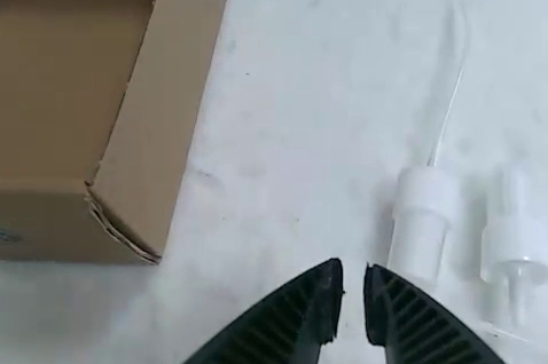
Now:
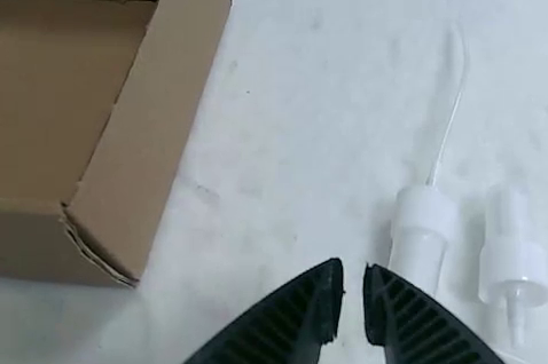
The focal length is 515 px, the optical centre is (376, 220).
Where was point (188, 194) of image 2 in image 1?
[192, 178]
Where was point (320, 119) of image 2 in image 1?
[321, 101]
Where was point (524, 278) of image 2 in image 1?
[525, 258]
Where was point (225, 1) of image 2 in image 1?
out of view
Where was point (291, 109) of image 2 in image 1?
[292, 91]
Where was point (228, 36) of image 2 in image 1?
[227, 17]
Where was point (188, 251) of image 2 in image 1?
[193, 235]
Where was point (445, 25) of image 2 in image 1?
[446, 2]
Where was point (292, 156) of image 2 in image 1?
[294, 138]
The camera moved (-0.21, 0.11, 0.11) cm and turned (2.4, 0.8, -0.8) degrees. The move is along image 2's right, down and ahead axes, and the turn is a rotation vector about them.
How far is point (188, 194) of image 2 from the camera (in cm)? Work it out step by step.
Match in image 1: (192, 178)
Lens distortion: small
With the camera's turn undone = (192, 178) rotated by (-2.4, -0.8, 0.8) degrees = (185, 197)
Shift in x = 185 − 188 = -3 px, too small to triangulate
Depth by eye ≈ 20.9 cm
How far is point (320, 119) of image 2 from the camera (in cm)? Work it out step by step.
Match in image 1: (321, 101)
Lens distortion: small
With the camera's turn undone = (321, 101) rotated by (-2.4, -0.8, 0.8) degrees = (316, 123)
Shift in x = 316 − 320 = -4 px, too small to triangulate
Depth by eye ≈ 23.3 cm
